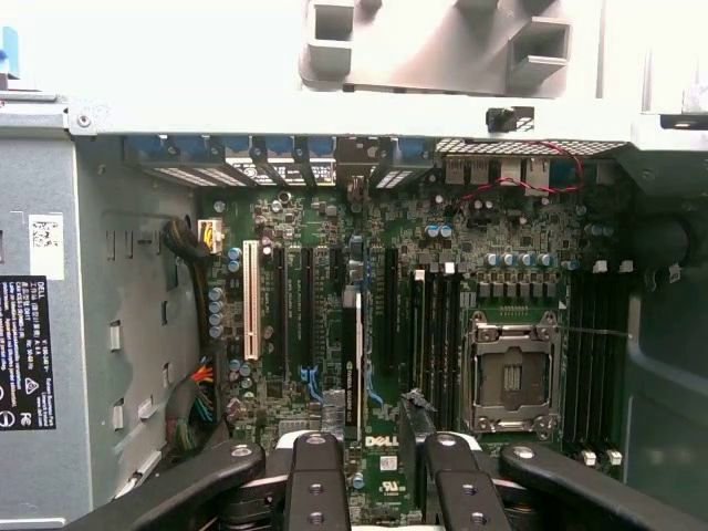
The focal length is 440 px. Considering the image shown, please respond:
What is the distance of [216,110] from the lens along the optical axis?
0.167 meters

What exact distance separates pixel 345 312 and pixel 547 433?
0.677ft

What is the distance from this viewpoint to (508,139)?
0.177 meters

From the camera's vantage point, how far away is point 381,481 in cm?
33.9

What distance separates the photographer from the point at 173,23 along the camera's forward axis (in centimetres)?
32.0

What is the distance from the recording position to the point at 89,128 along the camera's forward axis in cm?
16.7

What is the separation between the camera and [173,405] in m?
0.262

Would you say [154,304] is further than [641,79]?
No

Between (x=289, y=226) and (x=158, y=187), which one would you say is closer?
(x=158, y=187)

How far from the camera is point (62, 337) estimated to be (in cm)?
17.7

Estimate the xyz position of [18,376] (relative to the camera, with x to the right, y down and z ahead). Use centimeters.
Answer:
(-13.7, 4.3, 17.6)

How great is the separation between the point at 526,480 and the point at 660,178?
0.244 m

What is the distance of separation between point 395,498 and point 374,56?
343mm

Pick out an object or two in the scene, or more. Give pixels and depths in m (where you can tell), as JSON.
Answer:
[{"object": "gpu", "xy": [417, 420]}, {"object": "processor socket", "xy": [511, 377], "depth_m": 0.336}, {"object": "motherboard", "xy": [333, 333], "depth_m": 0.329}]

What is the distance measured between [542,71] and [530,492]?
0.304 meters

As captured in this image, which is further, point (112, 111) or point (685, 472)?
point (685, 472)

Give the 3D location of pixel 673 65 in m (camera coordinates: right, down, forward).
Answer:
(0.256, -0.164, 0.345)

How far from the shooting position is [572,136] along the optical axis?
0.175 meters
